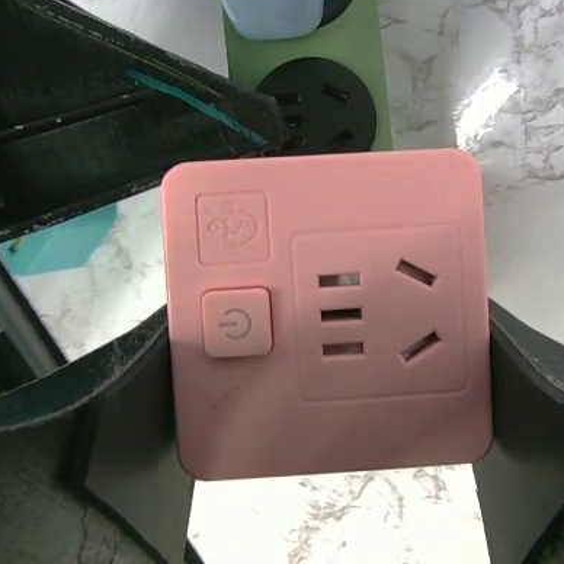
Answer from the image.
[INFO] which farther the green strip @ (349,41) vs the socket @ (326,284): the green strip
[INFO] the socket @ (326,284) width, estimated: 5.8 centimetres
